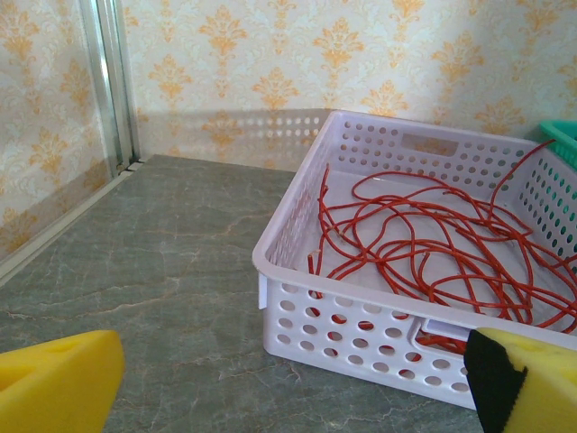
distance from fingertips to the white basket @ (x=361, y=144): 39.4 centimetres
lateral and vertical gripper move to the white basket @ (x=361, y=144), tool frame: right by 9.2 centimetres, down by 4.2 centimetres
